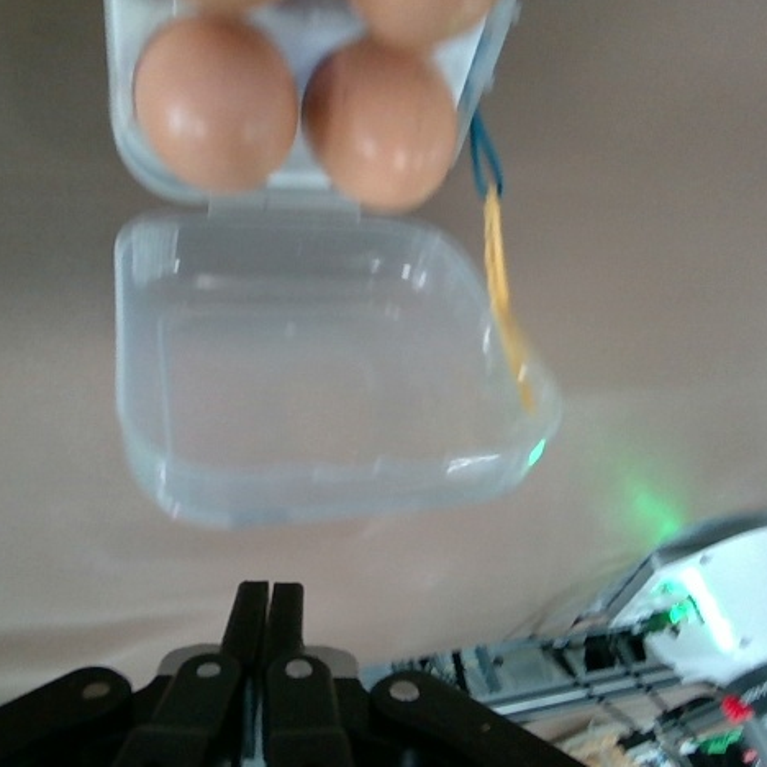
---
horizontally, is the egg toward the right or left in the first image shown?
left
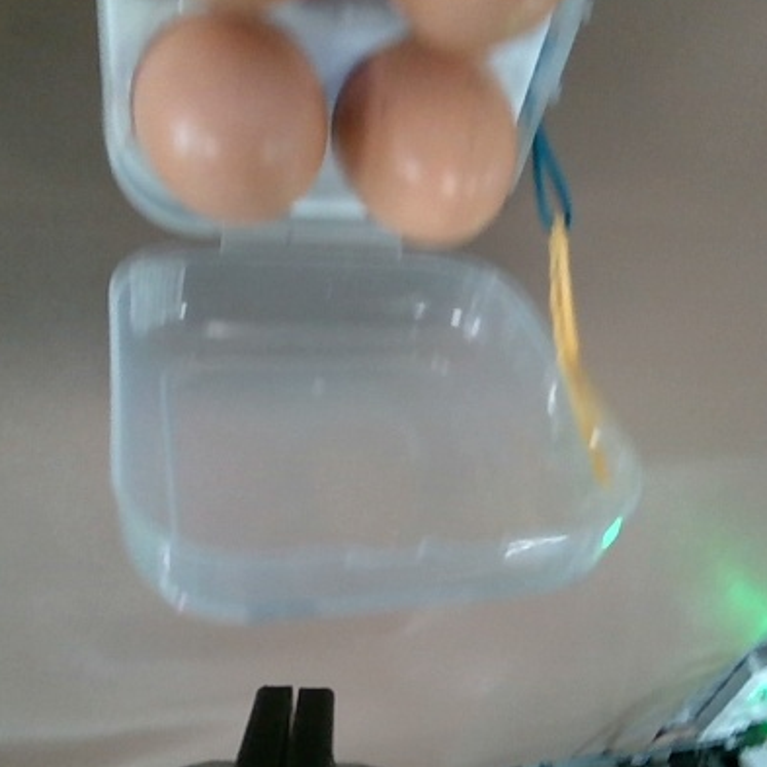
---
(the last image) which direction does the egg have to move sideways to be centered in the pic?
right
